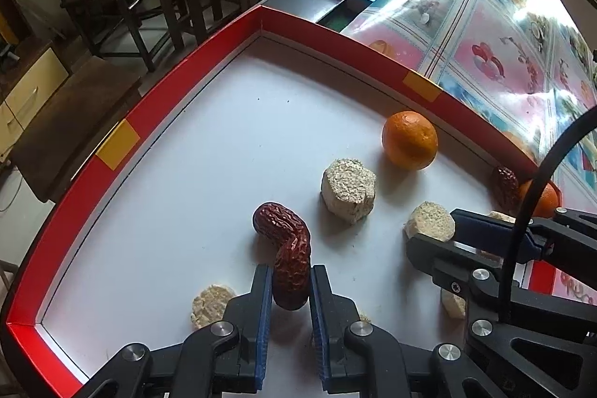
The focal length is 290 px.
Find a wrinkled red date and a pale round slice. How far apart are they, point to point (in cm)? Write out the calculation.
Wrinkled red date: at (275, 222), depth ≈ 12.8 cm
Pale round slice: at (348, 184), depth ≈ 13.4 cm
Offset in the image plane ≈ 3.8 cm
Depth offset = 13.4 - 12.8 = 0.6 cm
Straight-line distance = √(offset in the image plane² + depth offset²) = √(3.8² + 0.6²) = 3.8 cm
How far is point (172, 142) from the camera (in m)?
0.157
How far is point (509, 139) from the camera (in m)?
0.148
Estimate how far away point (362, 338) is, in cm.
7.4
